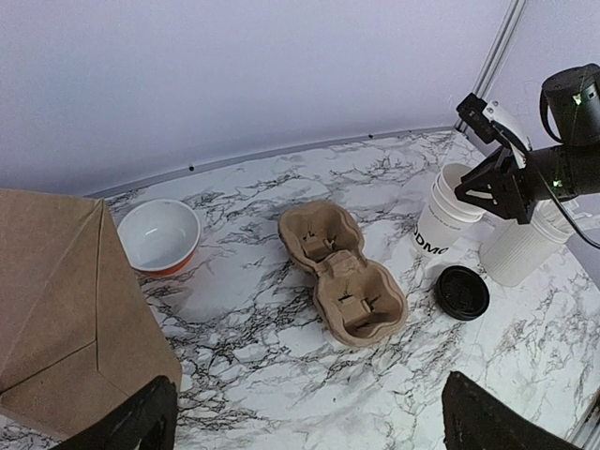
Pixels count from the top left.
### To put the round black lid @ (x=461, y=291) on the opposite side of the brown two-cup cardboard carrier @ (x=359, y=300) in the camera's view, should it be moved left or right? Answer in JSON.
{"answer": "left"}

### If this photo were mirrored top-to-bottom, would the brown two-cup cardboard carrier @ (x=359, y=300) appear on the left or right of the round black lid @ (x=461, y=291)? Answer in JSON.
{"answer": "left"}

